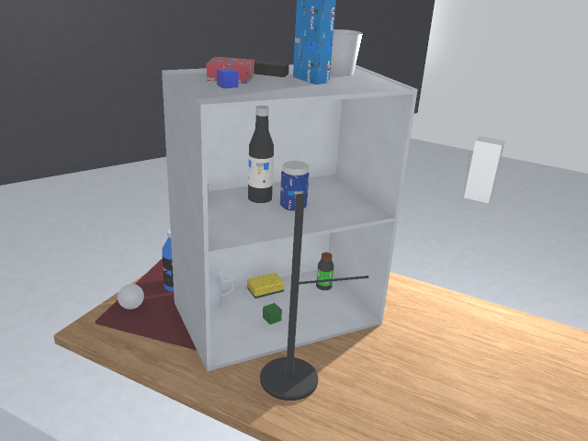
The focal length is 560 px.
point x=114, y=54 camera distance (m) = 4.41
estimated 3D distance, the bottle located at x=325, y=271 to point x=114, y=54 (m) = 3.54
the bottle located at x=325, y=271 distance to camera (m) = 1.56
